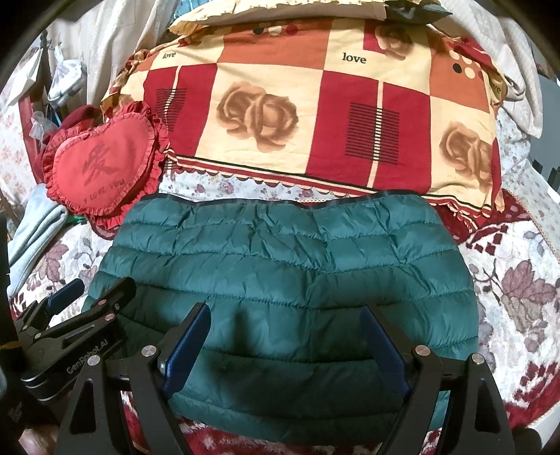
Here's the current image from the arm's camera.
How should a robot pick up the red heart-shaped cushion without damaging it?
Squeeze its padded middle gently and avoid pulling on the ruffled edge.
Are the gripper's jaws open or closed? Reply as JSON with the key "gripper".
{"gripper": "open"}
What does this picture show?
A black robotic gripper is held over a dark green quilted puffer garment lying on a floral sheet, with a checked rose-print cloth and a red heart-shaped cushion behind it.
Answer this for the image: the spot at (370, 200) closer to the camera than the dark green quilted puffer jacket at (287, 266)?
no
